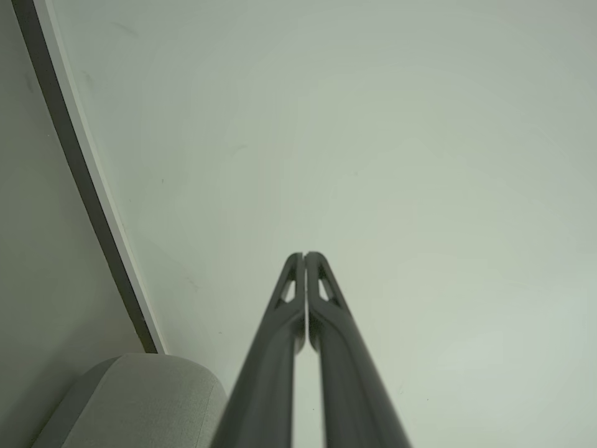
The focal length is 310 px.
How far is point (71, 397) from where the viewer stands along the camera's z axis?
0.55 m

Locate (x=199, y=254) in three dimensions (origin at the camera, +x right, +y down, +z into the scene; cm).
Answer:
(-23.9, 7.4, 73.3)

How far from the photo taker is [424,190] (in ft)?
1.96

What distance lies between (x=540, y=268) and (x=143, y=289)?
95.9cm

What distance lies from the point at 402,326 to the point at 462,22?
0.68 meters

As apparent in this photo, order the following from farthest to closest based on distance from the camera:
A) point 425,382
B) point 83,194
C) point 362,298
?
point 425,382
point 362,298
point 83,194

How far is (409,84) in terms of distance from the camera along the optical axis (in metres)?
0.50

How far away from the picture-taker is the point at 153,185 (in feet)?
2.09

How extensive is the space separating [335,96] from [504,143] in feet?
1.02

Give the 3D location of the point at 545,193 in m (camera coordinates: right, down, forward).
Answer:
(0.470, -0.057, 0.577)

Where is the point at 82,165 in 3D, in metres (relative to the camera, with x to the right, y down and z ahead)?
(-0.441, -0.120, 0.608)

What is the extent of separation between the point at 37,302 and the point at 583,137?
39.86 inches

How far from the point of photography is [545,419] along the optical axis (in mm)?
978

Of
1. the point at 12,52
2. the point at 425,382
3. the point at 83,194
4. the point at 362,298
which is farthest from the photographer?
the point at 425,382

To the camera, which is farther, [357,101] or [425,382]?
[425,382]

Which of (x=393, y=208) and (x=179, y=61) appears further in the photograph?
(x=393, y=208)

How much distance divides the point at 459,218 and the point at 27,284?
0.82 m

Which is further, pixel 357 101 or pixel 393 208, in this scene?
pixel 393 208

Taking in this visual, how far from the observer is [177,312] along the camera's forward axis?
855mm

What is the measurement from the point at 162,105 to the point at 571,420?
4.851 feet

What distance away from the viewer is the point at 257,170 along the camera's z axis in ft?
1.97

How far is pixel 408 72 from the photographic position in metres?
0.49

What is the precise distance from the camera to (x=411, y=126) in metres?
0.53
